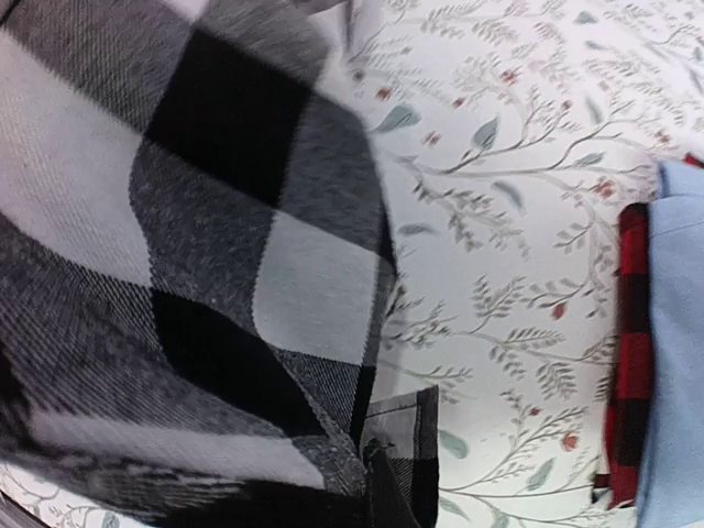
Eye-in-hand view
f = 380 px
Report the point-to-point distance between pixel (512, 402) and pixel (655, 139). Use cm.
23.0 cm
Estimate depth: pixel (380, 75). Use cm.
25.0 cm
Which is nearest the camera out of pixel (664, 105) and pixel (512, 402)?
pixel (512, 402)
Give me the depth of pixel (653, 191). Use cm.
20.8 cm
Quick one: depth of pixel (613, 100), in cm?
22.7 cm
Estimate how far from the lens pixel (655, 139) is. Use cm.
21.7 cm
